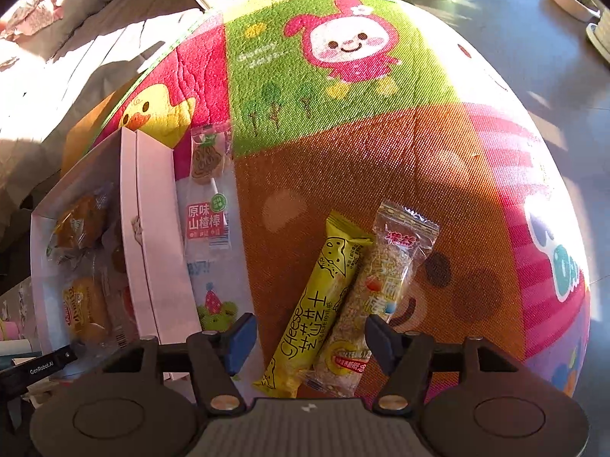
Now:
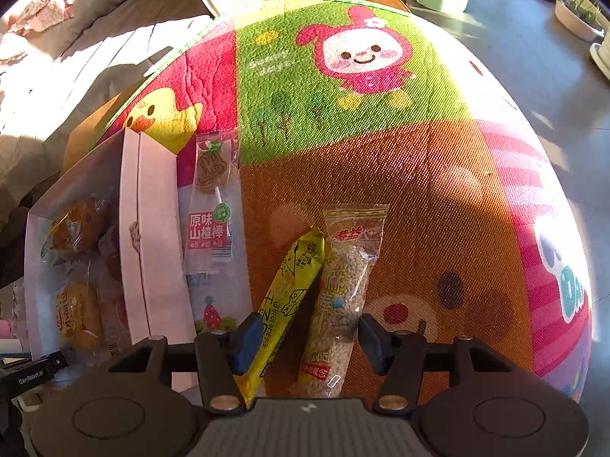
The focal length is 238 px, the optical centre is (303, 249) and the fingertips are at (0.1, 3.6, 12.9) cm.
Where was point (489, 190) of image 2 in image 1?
[476, 172]
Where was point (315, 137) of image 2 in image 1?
[305, 126]
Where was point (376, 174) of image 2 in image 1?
[365, 160]
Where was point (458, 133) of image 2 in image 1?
[444, 117]
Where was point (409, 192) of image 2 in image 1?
[397, 176]
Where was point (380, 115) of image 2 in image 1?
[367, 102]
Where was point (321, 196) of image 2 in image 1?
[312, 183]
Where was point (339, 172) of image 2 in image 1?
[329, 160]
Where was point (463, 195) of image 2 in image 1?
[450, 178]
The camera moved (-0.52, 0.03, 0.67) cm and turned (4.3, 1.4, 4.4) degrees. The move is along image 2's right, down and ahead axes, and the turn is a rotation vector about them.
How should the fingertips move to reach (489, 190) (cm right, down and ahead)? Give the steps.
In image 1: (476, 172)
Lens distortion: too large to triangulate
Depth by eye ≈ 13.2 cm
Right of the camera ≈ 13.8 cm
Down from the camera ≈ -4.4 cm
Offset = (right, down, depth) - fingertips = (13.8, -4.4, 13.2) - (0.1, 3.6, 12.9) = (13.7, -8.0, 0.3) cm
Would the fingertips close on that exact spot? no
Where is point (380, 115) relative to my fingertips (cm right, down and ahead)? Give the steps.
In image 1: (367, 102)
Lens distortion: too large to triangulate
Depth by eye ≈ 15.3 cm
Right of the camera ≈ 5.9 cm
Down from the camera ≈ -10.2 cm
Offset = (right, down, depth) - fingertips = (5.9, -10.2, 15.3) - (0.1, 3.6, 12.9) = (5.8, -13.8, 2.4) cm
Would the fingertips close on that exact spot? no
